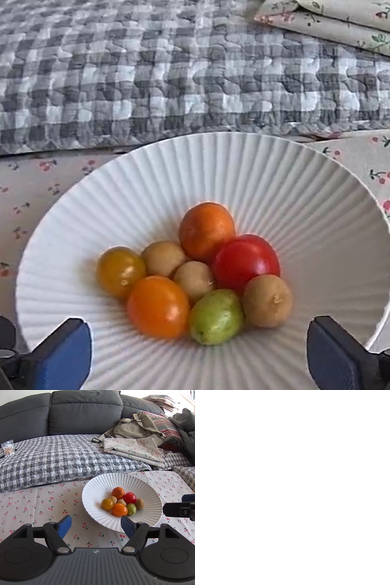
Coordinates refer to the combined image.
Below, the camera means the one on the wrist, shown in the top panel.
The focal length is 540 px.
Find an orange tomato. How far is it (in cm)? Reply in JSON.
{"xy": [158, 307], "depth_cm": 28.6}
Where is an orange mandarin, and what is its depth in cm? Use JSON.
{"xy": [207, 231], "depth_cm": 31.7}
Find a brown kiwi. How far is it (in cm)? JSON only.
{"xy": [266, 301], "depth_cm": 27.4}
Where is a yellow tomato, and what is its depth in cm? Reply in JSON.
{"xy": [122, 272], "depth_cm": 30.1}
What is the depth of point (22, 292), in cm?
29.3
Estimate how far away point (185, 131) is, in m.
0.426
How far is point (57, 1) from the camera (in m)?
0.574
